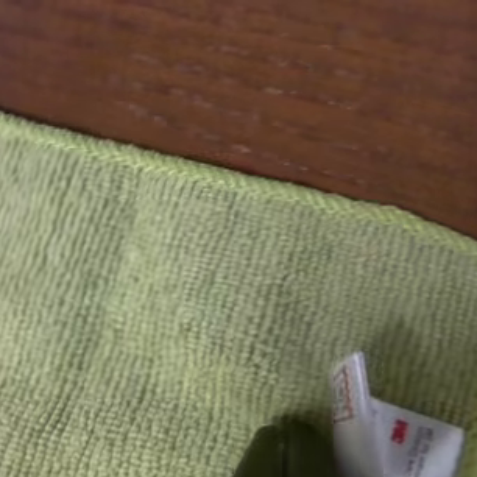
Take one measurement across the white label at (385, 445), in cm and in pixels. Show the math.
Actual span ~ 2.4 cm
Opposite edges: (334, 435), (458, 460)
Span in pixels = sqrt((458 - 334)**2 + (460 - 435)**2) = 126 px
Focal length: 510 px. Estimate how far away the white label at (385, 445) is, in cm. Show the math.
Depth = focal length * actual span / span in pixels = 510 * 2.4 / 126 = 9.7 cm
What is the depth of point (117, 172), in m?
0.11
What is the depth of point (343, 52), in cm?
11.1
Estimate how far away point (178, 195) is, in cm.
11.1
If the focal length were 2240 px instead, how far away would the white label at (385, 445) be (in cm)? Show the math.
Depth = focal length * actual span / span in pixels = 2240 * 2.4 / 126 = 42.7 cm
